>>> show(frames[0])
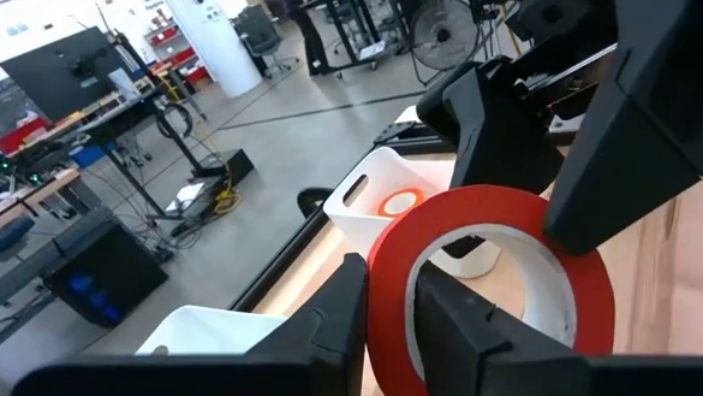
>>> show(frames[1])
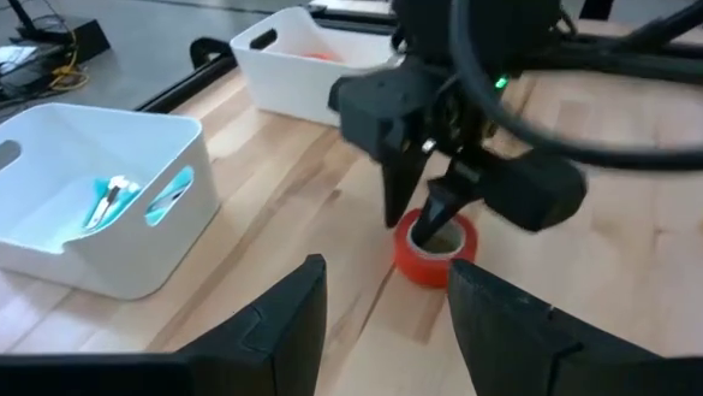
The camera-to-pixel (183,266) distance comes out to 0.320 m.
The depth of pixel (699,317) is 0.255 m.
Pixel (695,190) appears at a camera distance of 0.336 m.
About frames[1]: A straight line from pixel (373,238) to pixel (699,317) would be 0.231 m long.
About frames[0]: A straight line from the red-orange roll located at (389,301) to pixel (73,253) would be 2.706 m long.
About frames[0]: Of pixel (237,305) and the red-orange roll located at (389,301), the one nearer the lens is the red-orange roll located at (389,301).
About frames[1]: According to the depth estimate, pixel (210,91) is 0.536 m from the camera.
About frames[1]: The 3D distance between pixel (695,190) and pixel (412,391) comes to 0.309 m.
